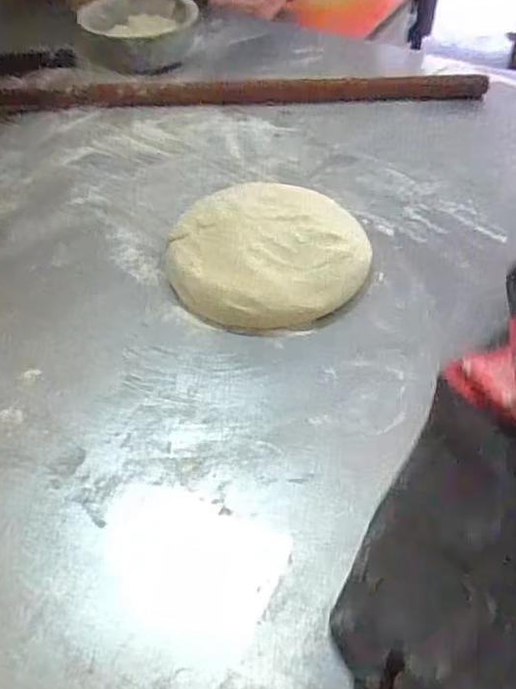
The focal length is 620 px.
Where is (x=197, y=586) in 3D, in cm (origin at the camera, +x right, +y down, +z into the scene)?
(-4.3, 17.0, 43.8)

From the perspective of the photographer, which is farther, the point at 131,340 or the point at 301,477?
the point at 131,340

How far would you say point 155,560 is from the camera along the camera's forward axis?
0.451m

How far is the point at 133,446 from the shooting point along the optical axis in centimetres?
51.7

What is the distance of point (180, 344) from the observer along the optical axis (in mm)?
597

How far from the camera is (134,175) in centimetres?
79.8

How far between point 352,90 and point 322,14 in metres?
0.761

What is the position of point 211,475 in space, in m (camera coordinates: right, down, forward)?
(-0.038, 0.106, 0.500)

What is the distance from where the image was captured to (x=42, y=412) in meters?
0.540

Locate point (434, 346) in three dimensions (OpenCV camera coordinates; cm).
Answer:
(16.8, 0.2, 59.5)

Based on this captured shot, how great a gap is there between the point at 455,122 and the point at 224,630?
77.4 cm

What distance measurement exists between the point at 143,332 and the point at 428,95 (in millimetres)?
600

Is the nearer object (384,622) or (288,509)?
(384,622)

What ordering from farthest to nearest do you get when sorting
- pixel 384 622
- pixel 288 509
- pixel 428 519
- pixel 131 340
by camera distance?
pixel 131 340, pixel 288 509, pixel 428 519, pixel 384 622

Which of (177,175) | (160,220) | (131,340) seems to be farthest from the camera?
(177,175)

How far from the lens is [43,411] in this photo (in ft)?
1.774

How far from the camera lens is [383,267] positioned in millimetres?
665

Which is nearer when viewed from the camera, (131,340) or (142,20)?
(131,340)

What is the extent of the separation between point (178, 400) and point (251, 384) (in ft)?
0.220

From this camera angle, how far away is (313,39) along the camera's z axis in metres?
1.059

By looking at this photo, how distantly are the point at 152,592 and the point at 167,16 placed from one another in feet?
3.204

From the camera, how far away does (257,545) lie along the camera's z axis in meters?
0.460

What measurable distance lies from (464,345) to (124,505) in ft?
1.133
